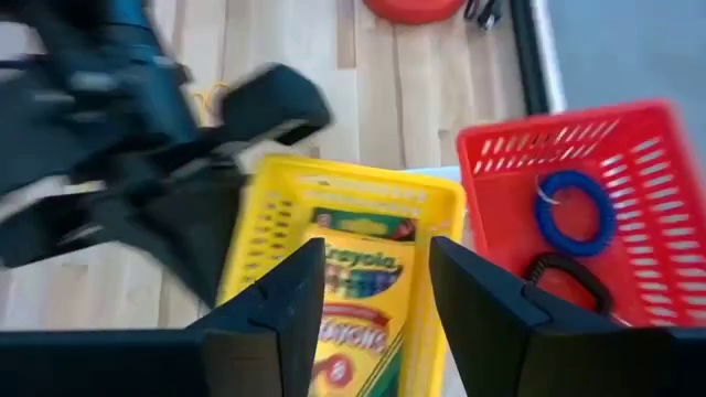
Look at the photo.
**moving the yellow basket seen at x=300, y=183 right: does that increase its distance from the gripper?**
no

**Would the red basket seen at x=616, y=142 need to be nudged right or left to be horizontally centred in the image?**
left

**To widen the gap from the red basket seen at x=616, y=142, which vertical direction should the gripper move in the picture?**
down

